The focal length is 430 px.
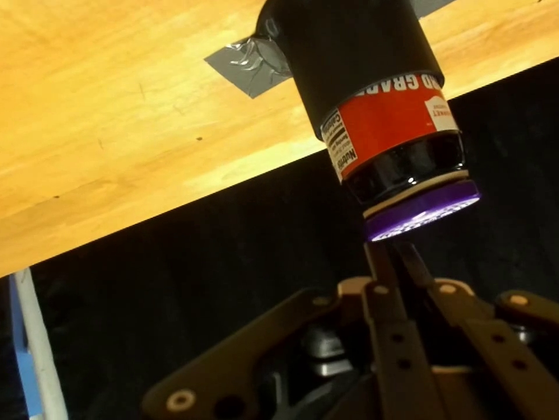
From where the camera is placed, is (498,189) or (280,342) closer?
(280,342)

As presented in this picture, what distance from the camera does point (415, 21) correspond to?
24.0 cm

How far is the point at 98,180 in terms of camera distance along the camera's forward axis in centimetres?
38.7

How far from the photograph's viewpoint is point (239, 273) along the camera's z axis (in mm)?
889

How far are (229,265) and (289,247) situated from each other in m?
0.129

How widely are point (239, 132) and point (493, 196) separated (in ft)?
2.093

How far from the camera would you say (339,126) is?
0.224 meters

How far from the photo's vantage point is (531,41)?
397 millimetres

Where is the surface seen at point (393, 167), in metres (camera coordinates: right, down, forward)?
(0.058, -0.022, 0.211)

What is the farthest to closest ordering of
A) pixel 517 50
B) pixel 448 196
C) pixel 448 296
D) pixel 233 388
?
pixel 517 50 → pixel 448 196 → pixel 448 296 → pixel 233 388

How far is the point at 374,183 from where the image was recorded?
215 millimetres

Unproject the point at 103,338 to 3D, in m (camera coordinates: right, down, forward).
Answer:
(-0.352, 0.259, 0.889)

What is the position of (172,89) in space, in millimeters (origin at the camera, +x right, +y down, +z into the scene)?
(-69, -78, 283)

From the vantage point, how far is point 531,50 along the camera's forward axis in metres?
0.415

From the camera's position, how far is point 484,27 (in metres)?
0.342

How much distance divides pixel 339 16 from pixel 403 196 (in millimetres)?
99

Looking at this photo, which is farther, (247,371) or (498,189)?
(498,189)

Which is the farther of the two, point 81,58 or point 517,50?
point 517,50

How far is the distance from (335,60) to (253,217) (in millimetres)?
698

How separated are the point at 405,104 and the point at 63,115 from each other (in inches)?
8.06

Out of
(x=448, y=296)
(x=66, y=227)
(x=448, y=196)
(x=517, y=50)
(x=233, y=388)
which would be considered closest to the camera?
(x=233, y=388)

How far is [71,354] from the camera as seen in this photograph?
2.905 feet

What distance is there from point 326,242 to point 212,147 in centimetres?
51.4
